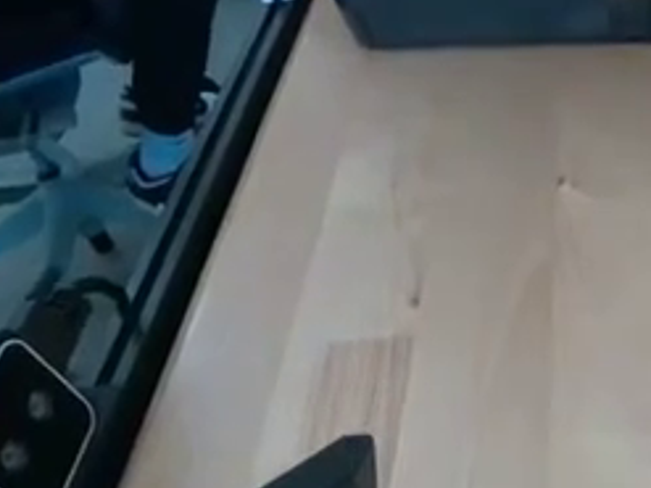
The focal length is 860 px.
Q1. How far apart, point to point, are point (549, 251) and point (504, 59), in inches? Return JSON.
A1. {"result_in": 5.2}

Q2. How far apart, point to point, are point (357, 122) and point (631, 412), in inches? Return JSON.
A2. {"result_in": 8.0}

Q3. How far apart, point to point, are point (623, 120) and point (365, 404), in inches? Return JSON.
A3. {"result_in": 6.2}

